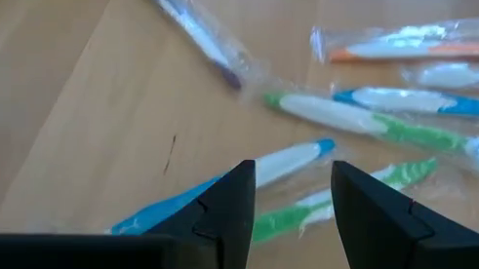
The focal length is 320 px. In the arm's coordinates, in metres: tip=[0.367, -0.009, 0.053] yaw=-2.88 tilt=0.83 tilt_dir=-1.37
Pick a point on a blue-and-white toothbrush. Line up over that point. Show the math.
Blue-and-white toothbrush: pixel (280, 164)
Going straight down, the gripper lands at: (277, 205)
Offset right in the image ≈ 0.003 m
Offset up in the image ≈ 0.021 m
Image right, in the arm's axes = (cos(yaw), sin(yaw)) = (cos(-2.88), sin(-2.88)) = (-0.966, -0.259)
Image up, in the arm's axes = (-sin(yaw), cos(yaw)) = (0.259, -0.966)
Move = offset right × image right + offset up × image up = 0.003 × (-0.966, -0.259) + 0.021 × (0.259, -0.966) = (0.003, -0.021) m
New position = tip + move = (0.367, -0.009) + (0.003, -0.021) = (0.370, -0.030) m
Length of the move = √(0.003² + (-0.021)²) = 0.021 m
Lined up to begin with (within 0.02 m)? 0.021 ≥ 0.02, so no
